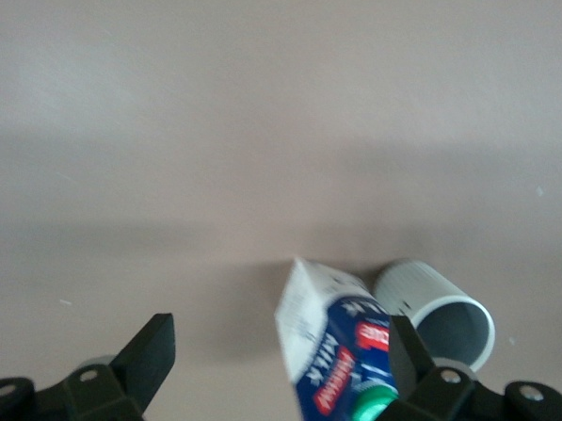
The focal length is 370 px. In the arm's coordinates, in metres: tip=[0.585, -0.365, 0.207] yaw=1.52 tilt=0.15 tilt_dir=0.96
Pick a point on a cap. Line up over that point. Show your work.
Cap: at (373, 399)
Where the gripper would land: (267, 225)
Gap right in the picture ≈ 0.054 m
Gap up in the picture ≈ -0.064 m
Picture right, in the arm's axes = (cos(yaw), sin(yaw)) = (cos(1.52), sin(1.52)) = (0.051, 0.999)
Picture up, in the arm's axes = (-sin(yaw), cos(yaw)) = (-0.999, 0.051)
Move = gap right · picture right + gap up · picture up = 0.054 · (0.051, 0.999) + (-0.064) · (-0.999, 0.051) = (0.067, 0.051) m
Goal = tip + move = (0.585, -0.365) + (0.067, 0.051) = (0.652, -0.314) m
Length of the move = √(0.067² + 0.051²) = 0.084 m
Lined up before moving (within 0.02 m)? 0.084 ≥ 0.02, so no
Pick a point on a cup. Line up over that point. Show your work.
Cup: at (453, 324)
Where the gripper would land: (267, 225)
Gap right in the picture ≈ 0.182 m
Gap up in the picture ≈ -0.101 m
Picture right, in the arm's axes = (cos(yaw), sin(yaw)) = (cos(1.52), sin(1.52)) = (0.051, 0.999)
Picture up, in the arm's axes = (-sin(yaw), cos(yaw)) = (-0.999, 0.051)
Move = gap right · picture right + gap up · picture up = 0.182 · (0.051, 0.999) + (-0.101) · (-0.999, 0.051) = (0.110, 0.177) m
Goal = tip + move = (0.585, -0.365) + (0.110, 0.177) = (0.695, -0.188) m
Length of the move = √(0.110² + 0.177²) = 0.208 m
Lined up before moving (within 0.02 m)? 0.208 ≥ 0.02, so no
